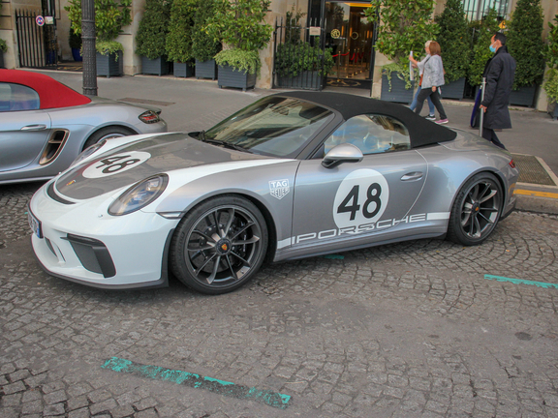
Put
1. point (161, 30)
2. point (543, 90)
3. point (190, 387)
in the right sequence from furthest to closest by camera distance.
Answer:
point (161, 30) > point (543, 90) > point (190, 387)

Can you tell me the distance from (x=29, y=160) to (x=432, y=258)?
4.13 meters

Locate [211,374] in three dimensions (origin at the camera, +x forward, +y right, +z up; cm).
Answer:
(290, -36, -89)

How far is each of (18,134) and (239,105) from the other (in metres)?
6.74

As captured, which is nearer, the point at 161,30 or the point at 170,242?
the point at 170,242

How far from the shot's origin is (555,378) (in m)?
3.02

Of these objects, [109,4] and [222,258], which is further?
[109,4]

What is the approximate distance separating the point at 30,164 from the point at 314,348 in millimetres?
3918

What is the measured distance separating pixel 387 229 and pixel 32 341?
108 inches

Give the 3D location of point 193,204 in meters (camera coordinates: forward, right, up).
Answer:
(3.54, -0.56, 0.03)

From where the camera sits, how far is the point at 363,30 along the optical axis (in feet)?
58.3

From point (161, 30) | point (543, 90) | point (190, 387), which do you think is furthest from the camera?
point (161, 30)

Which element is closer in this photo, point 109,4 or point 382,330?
point 382,330

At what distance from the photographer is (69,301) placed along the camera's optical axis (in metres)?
3.62

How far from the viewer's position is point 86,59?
753 cm

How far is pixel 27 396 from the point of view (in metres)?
2.65

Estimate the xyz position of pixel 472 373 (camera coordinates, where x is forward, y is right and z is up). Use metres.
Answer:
(3.03, 1.08, -0.92)

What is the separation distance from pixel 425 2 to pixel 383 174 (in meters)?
9.40

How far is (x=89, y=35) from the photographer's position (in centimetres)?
745

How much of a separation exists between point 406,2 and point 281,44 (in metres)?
3.73

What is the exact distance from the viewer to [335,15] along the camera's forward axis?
17.5m

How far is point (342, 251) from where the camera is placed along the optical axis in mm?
4292

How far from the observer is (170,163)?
12.8ft
